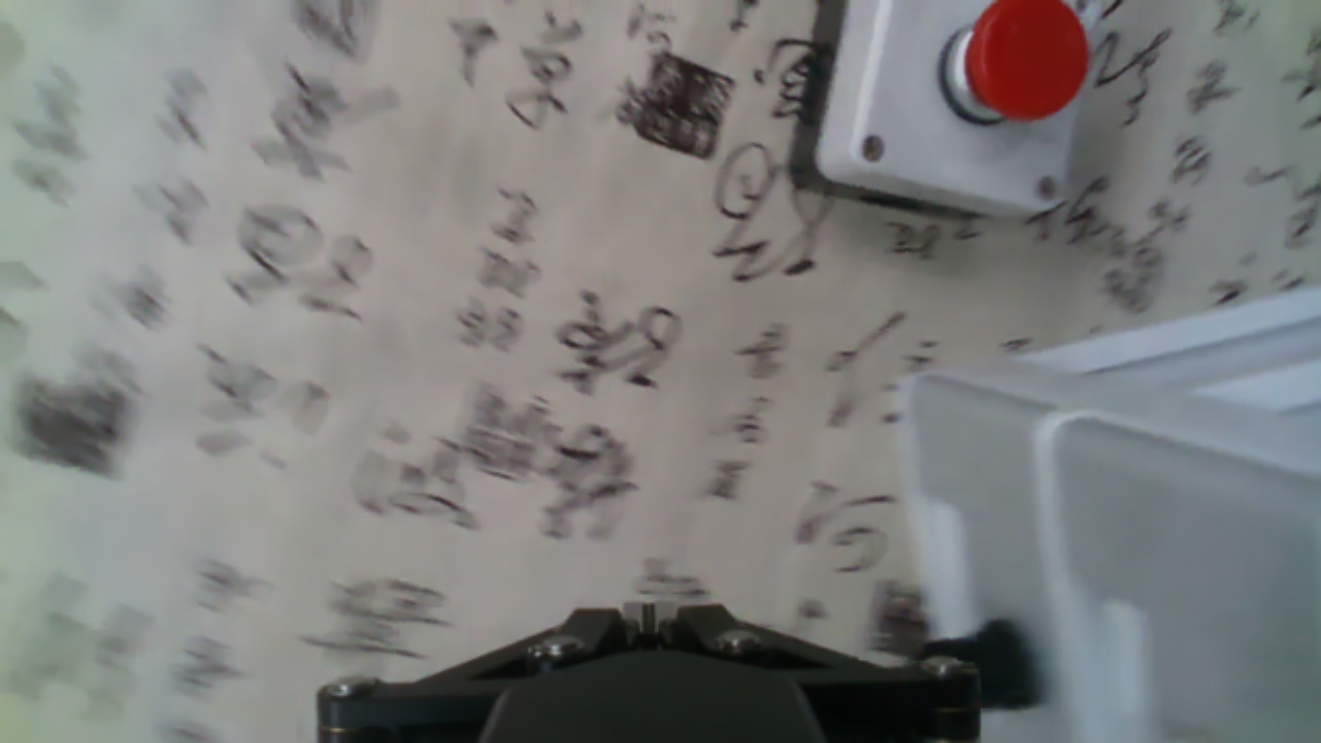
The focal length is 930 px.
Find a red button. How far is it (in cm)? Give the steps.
Position in the image: (1028, 52)
Edge pixels: (967, 60), (1088, 60)
Apparent size = 1088 - 967 = 121 px
True size: about 3.2 cm
Distance from the camera = focal length * true size / apparent size = 930 * 3.2 / 121 = 24.6 cm
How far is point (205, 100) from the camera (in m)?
0.286
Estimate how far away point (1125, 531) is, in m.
0.207
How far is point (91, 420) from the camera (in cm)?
29.1
